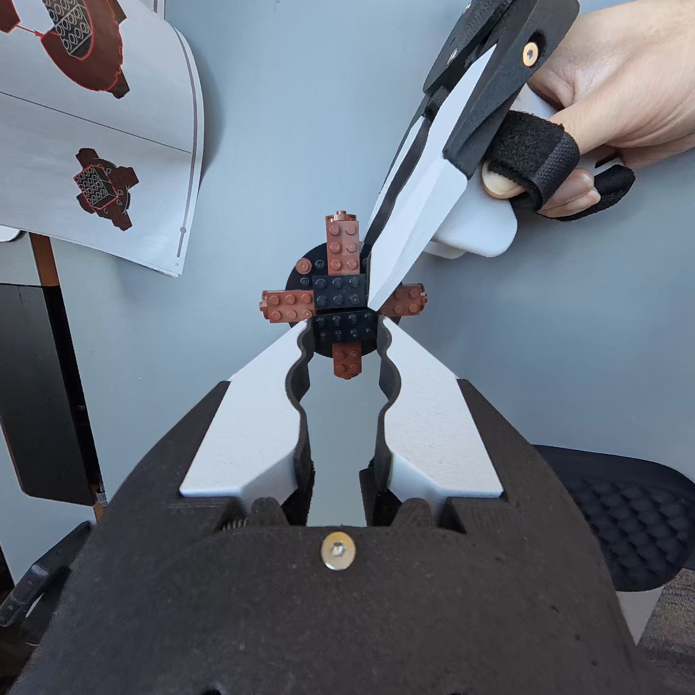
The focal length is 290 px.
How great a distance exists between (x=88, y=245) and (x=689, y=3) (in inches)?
14.19

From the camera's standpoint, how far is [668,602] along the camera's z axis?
1.139 metres

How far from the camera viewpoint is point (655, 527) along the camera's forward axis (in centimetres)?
23.6

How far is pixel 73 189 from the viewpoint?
209mm

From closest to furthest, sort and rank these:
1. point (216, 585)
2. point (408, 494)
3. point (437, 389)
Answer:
point (216, 585) < point (408, 494) < point (437, 389)

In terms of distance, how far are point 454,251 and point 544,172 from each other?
0.194ft

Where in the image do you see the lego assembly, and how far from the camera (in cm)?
[340, 300], 14.1 cm

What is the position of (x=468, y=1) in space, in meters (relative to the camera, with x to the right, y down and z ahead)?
(0.075, -0.214, 0.181)

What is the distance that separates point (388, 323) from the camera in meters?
0.126

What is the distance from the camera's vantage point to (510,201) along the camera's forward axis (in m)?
0.136

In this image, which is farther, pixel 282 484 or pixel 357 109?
pixel 357 109

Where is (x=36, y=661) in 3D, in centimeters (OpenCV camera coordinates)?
(-4.5, 4.6, 4.2)

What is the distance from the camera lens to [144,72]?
0.176 m

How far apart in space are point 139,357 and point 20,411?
0.173 m

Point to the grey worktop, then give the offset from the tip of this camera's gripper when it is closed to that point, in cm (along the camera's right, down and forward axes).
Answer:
(564, 338), offset (16.8, 0.7, 7.3)

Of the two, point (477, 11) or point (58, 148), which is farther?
point (58, 148)

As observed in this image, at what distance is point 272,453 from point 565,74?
0.619 ft

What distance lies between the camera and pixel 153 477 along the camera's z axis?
6.6 cm

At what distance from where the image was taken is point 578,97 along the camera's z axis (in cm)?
12.5
